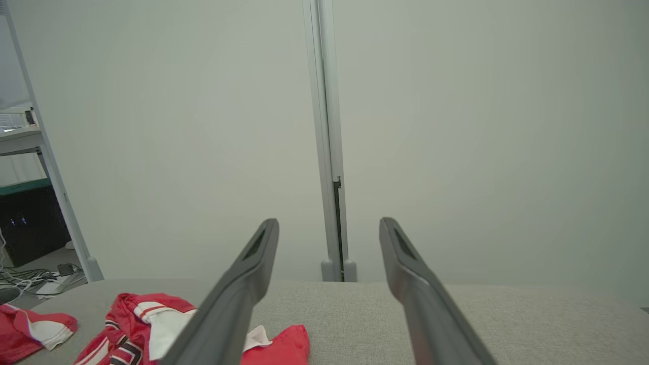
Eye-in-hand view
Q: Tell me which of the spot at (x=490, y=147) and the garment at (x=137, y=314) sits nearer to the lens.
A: The garment at (x=137, y=314)
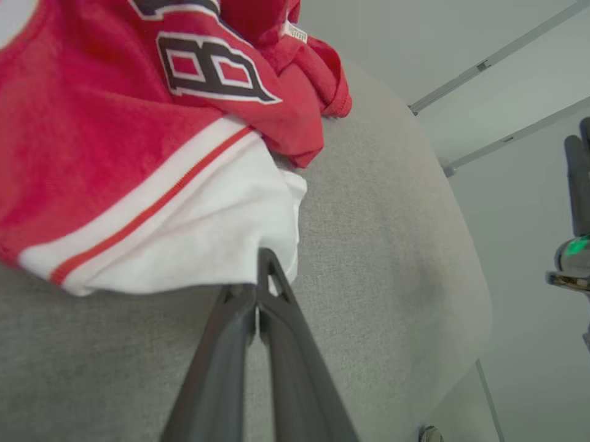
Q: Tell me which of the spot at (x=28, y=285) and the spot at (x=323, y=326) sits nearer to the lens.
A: The spot at (x=28, y=285)
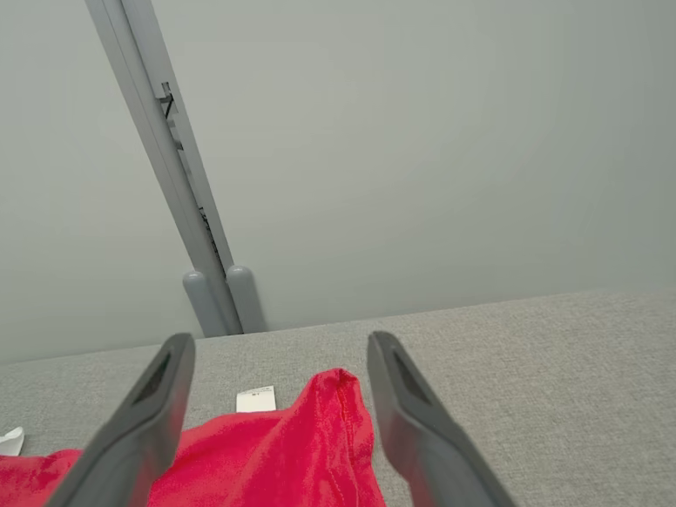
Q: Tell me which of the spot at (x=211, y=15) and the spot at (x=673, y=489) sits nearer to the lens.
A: The spot at (x=673, y=489)
